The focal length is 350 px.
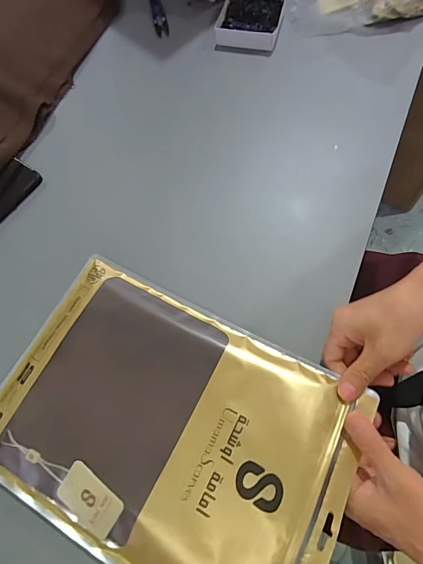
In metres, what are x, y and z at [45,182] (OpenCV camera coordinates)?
(-0.234, -0.144, 0.510)

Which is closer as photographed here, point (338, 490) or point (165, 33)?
point (338, 490)

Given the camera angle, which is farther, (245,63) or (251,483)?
(245,63)

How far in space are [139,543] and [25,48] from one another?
0.704 m

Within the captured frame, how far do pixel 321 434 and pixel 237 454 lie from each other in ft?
0.265

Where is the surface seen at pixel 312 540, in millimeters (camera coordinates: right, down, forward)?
(86, 214, 300)

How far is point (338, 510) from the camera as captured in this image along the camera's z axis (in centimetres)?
30.5

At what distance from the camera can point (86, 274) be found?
443 millimetres

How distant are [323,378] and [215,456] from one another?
127mm

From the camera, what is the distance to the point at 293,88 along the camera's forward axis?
1.719ft

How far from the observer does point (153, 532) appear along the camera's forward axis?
0.331 metres

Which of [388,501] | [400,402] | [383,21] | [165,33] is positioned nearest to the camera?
[388,501]

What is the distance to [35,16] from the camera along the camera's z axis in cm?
58.6

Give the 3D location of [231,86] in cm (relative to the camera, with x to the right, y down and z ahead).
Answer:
(3.3, -31.7, 54.4)

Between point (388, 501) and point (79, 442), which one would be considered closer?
point (388, 501)

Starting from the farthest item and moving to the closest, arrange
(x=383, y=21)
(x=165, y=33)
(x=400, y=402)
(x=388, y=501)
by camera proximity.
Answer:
(x=165, y=33)
(x=383, y=21)
(x=400, y=402)
(x=388, y=501)

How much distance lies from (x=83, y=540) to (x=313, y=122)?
1.914ft

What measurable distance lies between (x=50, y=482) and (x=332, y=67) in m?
0.654

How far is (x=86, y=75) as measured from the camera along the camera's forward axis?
1.861ft

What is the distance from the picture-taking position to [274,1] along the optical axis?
0.545 m

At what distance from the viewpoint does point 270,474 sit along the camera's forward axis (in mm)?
322

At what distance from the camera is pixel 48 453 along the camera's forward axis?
0.370m

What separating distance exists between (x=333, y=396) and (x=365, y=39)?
550mm
